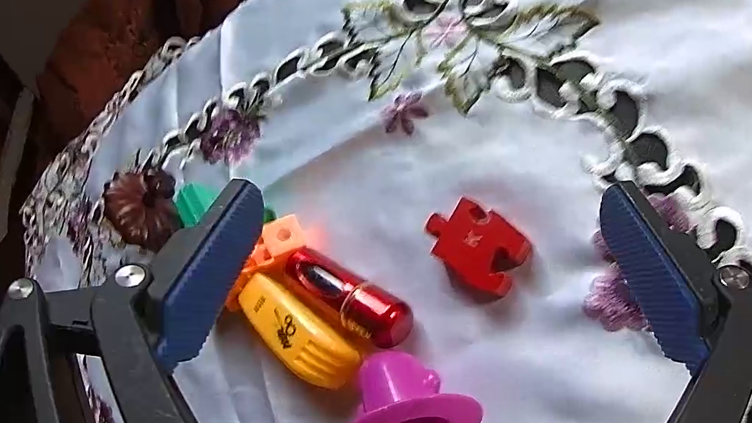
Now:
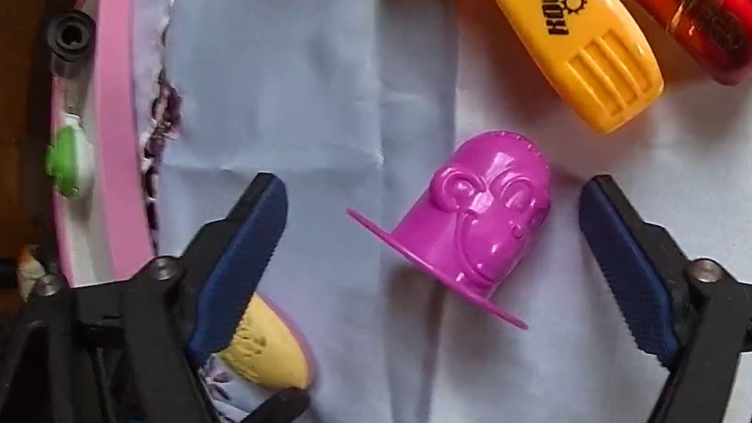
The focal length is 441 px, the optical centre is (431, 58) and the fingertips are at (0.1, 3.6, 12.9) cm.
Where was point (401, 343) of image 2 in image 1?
out of view
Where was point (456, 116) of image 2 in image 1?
[269, 398]
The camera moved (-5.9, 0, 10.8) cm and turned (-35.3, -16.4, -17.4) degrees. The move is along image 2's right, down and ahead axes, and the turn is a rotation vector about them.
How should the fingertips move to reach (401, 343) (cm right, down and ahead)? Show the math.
Match in image 1: out of view, so can't triangulate
Depth by eye: about 12.9 cm
Right of the camera: about -1.0 cm
Down from the camera: about 9.8 cm
Offset = (right, down, depth) - fingertips = (-1.0, 9.8, 12.9) - (0.1, 3.6, 12.9) = (-1.1, 6.2, 0.0) cm
Between the fingers? no
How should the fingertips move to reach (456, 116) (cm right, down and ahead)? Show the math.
Match in image 1: (269, 398)
Lens distortion: too large to triangulate
Depth by eye: about 14.0 cm
Right of the camera = (x - centre x) * depth / focal length = (456 - 431) * 14.0 / 441 = 0.8 cm
Down from the camera = (y - centre y) * depth / focal length = (116 - 58) * 14.0 / 441 = 1.8 cm
Offset = (right, down, depth) - fingertips = (0.8, 1.8, 14.0) - (0.1, 3.6, 12.9) = (0.7, -1.8, 1.1) cm
Between the fingers? maybe
